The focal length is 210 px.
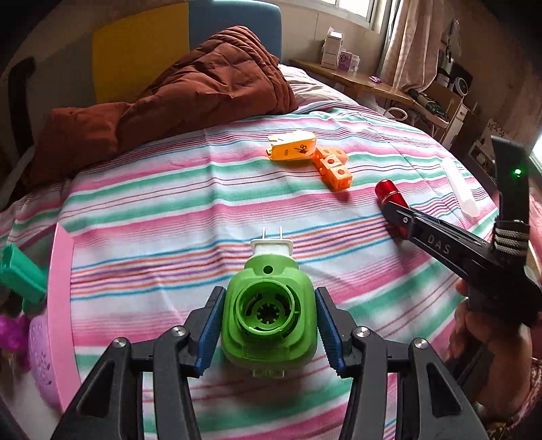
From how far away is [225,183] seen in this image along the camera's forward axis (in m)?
0.205

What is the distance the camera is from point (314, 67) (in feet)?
2.372

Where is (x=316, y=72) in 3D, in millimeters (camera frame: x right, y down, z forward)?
(220, -761, 728)

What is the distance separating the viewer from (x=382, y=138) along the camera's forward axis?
332 mm

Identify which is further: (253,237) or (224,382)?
(253,237)

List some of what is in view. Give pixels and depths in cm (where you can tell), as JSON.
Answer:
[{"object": "brown quilt", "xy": [190, 98], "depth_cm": 22.9}, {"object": "pink basket", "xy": [56, 294]}]

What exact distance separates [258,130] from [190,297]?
25.1cm

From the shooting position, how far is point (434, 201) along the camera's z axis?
0.777 feet

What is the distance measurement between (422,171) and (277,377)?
1.271ft

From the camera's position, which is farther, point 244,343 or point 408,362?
point 244,343

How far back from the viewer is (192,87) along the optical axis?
0.755ft

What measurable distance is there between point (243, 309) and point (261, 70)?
1.316 feet

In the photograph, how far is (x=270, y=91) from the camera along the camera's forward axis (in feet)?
0.977

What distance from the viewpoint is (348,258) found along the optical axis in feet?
0.557

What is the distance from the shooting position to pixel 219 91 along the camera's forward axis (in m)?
0.260

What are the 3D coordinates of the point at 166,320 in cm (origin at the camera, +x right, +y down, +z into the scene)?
(-7.0, 5.8, 12.1)

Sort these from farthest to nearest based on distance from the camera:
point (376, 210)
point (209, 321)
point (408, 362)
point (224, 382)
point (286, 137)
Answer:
point (286, 137), point (376, 210), point (224, 382), point (209, 321), point (408, 362)

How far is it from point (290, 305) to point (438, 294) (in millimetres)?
173
